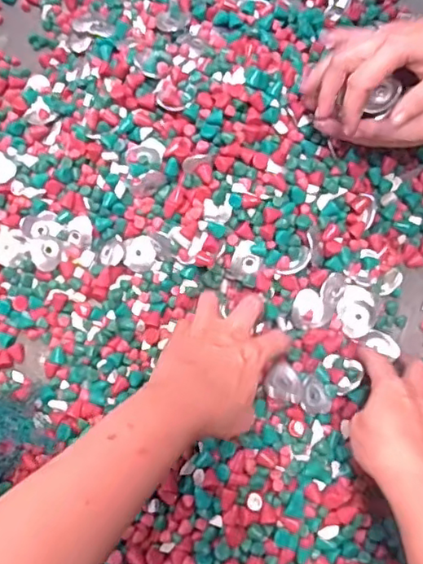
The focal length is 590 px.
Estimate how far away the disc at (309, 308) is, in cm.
53.1
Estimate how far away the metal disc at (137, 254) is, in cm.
55.5
